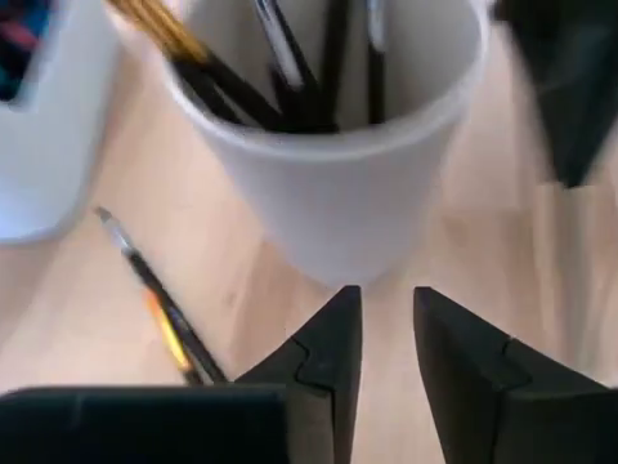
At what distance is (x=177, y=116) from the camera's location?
0.887 feet

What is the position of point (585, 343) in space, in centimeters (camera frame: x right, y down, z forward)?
(12.4, 5.0, 17.5)

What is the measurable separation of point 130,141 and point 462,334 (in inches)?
9.67

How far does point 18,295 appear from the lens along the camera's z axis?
221 millimetres

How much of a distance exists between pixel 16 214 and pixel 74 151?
0.047 meters

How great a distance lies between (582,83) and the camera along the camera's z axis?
143mm

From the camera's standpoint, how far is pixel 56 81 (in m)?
0.240

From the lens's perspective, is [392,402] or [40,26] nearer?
[392,402]

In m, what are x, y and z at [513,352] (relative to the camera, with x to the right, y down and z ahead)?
(0.033, 0.020, 0.065)

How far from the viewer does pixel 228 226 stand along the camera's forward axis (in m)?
0.227

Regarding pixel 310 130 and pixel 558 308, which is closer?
pixel 310 130

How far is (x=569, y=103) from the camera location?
5.70 inches

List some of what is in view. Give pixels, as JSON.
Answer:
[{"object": "cup", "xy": [327, 142]}]

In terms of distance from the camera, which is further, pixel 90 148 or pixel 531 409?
pixel 90 148

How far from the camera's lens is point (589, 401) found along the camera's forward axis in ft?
0.118

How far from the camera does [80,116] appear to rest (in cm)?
26.1

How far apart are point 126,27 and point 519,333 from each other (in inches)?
13.10

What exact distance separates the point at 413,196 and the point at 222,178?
0.132 m
